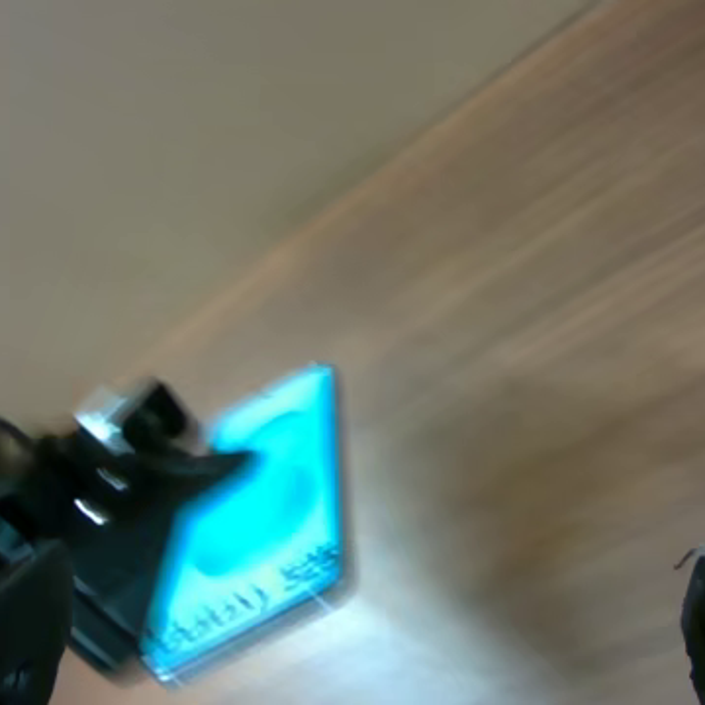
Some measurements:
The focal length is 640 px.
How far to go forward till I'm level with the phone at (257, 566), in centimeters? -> 7.9 cm
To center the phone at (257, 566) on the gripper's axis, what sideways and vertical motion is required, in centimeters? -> 3.8 cm left / 7.2 cm down
